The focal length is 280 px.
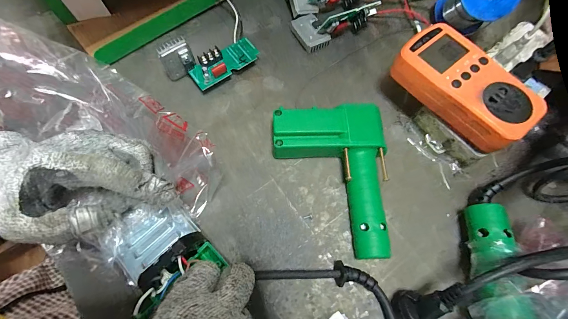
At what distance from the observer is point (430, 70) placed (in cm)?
25.8

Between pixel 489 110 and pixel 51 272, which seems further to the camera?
pixel 51 272

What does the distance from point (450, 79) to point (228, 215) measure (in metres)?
0.240

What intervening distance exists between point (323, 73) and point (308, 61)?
0.083 feet

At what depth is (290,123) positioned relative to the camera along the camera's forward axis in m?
0.275

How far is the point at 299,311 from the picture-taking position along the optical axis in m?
0.243

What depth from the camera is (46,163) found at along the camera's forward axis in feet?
0.590

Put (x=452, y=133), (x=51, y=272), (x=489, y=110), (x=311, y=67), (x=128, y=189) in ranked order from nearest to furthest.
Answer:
(x=128, y=189), (x=489, y=110), (x=452, y=133), (x=311, y=67), (x=51, y=272)

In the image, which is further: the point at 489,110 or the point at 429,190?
the point at 429,190

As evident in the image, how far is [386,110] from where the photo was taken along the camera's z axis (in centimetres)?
31.7

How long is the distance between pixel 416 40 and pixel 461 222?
181 millimetres

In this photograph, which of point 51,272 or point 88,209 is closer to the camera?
point 88,209

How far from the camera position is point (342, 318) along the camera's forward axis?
0.241 m

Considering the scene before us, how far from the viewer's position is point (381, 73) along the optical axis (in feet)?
1.078

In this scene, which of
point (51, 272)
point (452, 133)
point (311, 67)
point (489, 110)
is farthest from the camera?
point (51, 272)

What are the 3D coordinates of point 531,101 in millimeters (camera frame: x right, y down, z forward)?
(216, -51, 245)

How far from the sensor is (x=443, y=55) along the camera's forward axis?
10.42 inches

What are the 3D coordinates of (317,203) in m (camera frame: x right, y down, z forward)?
(0.033, 0.044, 0.277)

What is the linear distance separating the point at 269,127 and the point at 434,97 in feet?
0.535

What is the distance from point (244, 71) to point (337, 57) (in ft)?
0.374

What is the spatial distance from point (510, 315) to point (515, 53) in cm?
24.7

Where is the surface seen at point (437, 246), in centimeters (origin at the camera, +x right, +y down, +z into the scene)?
(14.6, 8.3, 26.6)

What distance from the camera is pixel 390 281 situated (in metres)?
0.254
